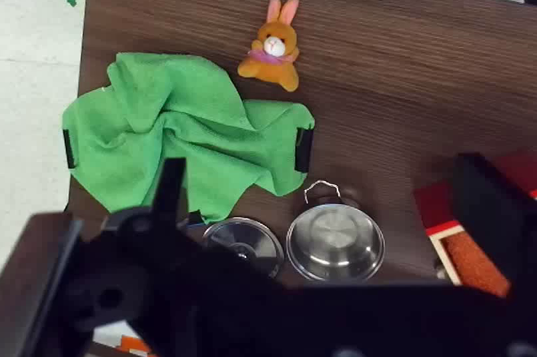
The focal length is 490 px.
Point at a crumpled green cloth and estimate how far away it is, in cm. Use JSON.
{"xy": [213, 132], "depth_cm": 51.0}
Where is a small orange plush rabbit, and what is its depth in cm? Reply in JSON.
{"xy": [273, 50], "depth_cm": 44.1}
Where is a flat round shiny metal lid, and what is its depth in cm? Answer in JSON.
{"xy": [253, 240], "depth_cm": 55.8}
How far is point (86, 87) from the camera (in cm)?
53.9
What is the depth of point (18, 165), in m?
1.408
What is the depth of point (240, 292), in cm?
8.9
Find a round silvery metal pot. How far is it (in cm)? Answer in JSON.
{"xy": [337, 242], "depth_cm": 53.8}
